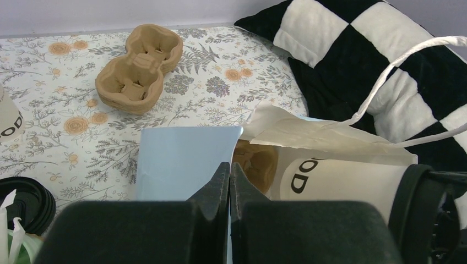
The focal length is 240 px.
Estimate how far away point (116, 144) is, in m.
0.440
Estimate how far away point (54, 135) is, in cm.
41.9
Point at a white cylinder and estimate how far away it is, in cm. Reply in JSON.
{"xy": [318, 180], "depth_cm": 20.8}
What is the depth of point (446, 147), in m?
0.467
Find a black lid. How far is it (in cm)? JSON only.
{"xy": [33, 206], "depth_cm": 33.1}
